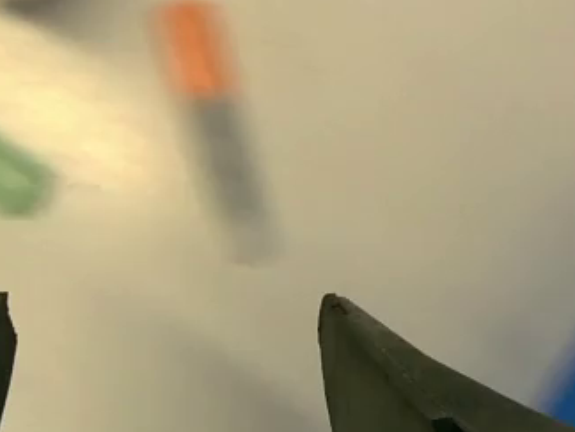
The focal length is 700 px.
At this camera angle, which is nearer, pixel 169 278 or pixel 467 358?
pixel 169 278

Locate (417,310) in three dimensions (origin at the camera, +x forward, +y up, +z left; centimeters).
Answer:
(33.5, -4.4, -6.0)

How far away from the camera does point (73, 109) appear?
1.017 ft

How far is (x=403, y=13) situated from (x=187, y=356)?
0.19 metres

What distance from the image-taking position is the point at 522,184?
0.34m

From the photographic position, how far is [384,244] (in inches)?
13.09

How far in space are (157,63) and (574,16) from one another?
0.20 meters

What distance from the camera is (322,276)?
1.077 ft

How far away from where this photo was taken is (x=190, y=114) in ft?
1.04

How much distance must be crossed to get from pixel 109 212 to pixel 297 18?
124 millimetres

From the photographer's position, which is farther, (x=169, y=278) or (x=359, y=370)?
(x=169, y=278)

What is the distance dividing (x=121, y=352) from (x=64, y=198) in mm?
76

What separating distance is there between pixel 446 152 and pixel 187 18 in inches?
5.30

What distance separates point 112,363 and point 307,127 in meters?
0.14

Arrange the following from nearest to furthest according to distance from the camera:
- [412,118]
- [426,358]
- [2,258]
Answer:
[426,358], [2,258], [412,118]

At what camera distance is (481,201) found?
0.34 metres

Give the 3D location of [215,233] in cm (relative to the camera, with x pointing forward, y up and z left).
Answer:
(32.0, -0.8, 3.4)

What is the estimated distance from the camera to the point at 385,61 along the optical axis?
1.090 feet

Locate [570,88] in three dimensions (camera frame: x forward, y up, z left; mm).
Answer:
(346, 60, -131)

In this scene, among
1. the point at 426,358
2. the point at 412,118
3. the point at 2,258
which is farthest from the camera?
the point at 412,118

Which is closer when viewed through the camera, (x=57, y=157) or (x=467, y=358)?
(x=57, y=157)

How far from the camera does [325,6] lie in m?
0.33

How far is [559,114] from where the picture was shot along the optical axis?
1.133 feet
